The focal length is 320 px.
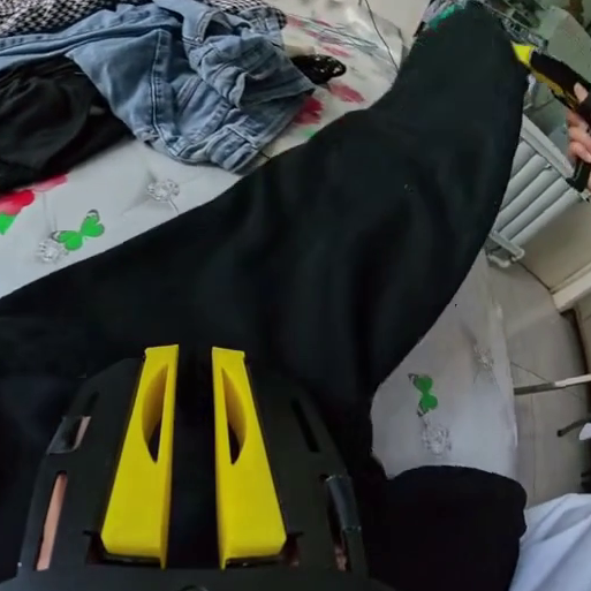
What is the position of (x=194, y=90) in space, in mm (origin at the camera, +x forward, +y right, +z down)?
(331, -100, -244)

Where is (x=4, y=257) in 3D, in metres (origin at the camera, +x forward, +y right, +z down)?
(0.195, -0.234, -0.043)

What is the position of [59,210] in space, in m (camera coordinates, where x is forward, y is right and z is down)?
(0.236, -0.204, -0.087)

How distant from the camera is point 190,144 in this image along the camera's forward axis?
307mm

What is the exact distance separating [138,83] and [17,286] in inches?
10.54

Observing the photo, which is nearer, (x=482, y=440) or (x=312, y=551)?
(x=312, y=551)

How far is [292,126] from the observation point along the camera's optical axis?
42.1 centimetres

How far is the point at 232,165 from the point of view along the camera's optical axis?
31.4cm

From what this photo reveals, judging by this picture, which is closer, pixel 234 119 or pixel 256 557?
pixel 256 557

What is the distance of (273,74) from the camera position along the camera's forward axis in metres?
0.378

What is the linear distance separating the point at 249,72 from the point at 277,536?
429 millimetres

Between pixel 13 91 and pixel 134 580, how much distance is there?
44.9 centimetres

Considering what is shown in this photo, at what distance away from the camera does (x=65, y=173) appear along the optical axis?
0.260 m

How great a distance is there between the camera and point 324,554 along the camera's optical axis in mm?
55

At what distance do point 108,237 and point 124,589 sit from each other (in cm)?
26.0

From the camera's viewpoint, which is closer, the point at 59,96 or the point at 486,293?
the point at 59,96

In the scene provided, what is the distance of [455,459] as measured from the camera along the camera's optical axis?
0.790 ft

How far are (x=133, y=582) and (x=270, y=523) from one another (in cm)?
3.2

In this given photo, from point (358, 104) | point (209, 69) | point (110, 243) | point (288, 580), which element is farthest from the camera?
point (358, 104)

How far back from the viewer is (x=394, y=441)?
23.1 centimetres

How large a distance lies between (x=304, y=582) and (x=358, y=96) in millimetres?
689

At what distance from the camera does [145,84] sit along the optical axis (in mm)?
306

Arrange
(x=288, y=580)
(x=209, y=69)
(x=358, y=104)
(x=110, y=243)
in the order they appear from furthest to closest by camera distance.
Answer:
(x=358, y=104), (x=209, y=69), (x=110, y=243), (x=288, y=580)
